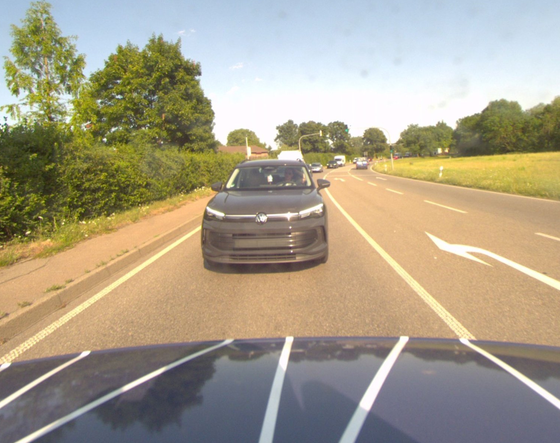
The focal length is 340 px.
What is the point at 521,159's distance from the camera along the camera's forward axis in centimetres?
3034

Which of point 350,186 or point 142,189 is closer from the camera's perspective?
point 142,189

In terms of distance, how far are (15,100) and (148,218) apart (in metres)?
8.60

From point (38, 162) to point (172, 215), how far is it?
4.15 m

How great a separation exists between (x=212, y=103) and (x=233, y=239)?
3018 cm

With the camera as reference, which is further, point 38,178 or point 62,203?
point 62,203

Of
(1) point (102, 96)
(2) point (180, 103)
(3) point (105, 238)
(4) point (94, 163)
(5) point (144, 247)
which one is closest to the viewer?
(5) point (144, 247)

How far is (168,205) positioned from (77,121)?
5148 mm

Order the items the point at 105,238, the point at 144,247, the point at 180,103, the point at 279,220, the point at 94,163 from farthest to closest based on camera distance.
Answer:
the point at 180,103 → the point at 94,163 → the point at 105,238 → the point at 144,247 → the point at 279,220

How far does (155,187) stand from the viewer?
41.1 ft

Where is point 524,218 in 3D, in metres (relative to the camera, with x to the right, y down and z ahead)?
(6.47, -0.11, 8.88)

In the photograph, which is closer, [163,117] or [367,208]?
[367,208]

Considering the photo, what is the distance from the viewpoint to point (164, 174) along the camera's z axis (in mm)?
14318

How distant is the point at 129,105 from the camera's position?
20.2 metres

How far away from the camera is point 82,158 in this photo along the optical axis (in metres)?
8.23

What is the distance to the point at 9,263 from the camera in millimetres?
5516

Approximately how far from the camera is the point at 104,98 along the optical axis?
2403 cm

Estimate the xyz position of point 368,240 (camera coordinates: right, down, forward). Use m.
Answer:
(1.88, 0.36, 7.26)

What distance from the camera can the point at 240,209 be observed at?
497cm

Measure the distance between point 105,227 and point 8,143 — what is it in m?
3.05

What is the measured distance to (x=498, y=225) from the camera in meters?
8.14

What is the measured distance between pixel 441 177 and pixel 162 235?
792 inches

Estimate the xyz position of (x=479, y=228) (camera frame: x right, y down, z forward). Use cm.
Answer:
(464, 13, 786)
